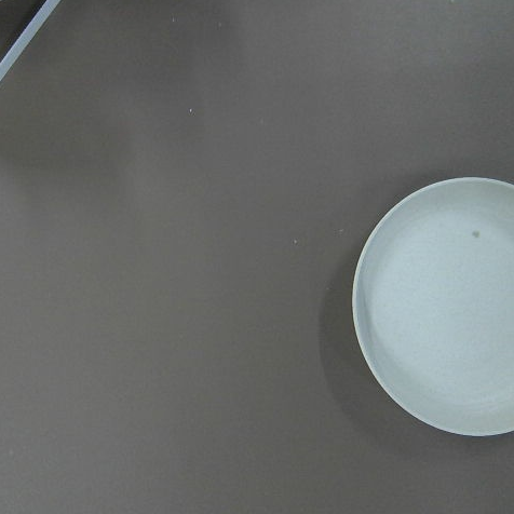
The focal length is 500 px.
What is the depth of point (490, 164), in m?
0.47
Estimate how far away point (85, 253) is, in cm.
44.6
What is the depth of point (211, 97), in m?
0.48
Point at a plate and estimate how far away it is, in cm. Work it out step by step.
Location: (452, 281)
Edge pixels: (451, 179), (451, 431)
Size in pixels = 431 - 179 = 252 px
Physical size ≈ 20.6 cm
Depth = focal length × physical size / size in pixels = 500 × 20.6 / 252 = 40.9 cm
